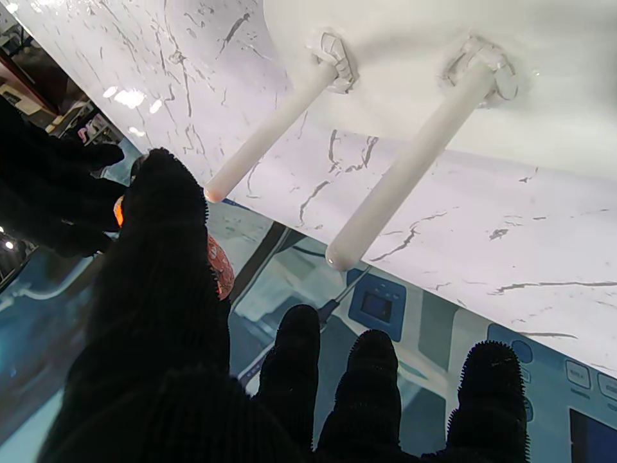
- How far from the point at (434, 325) is the point at (523, 275) in cm? Round it. Digits only.
= 30
- How far from the point at (447, 313) is the point at (254, 361) in cm? Round it. Digits only.
= 29
- How far from the point at (134, 89) is the point at (250, 128) in cm? Round it. Digits only.
= 23
- Tell me the distance between the camera and the point at (254, 361). I need it in cm. Round it. Digits only.
= 54
- How much distance separates the camera from the point at (400, 98) in cm? Round it. Digits only.
= 17
- What's the distance from my viewpoint to the point at (523, 275) in cm? Round it. Digits only.
= 22
- Please report the distance between the lens and the point at (250, 128). I need it in cm. Round it. Digits only.
= 32
- Are the camera and the point at (134, 89) separated by more than 100cm? Return a boolean.
= False
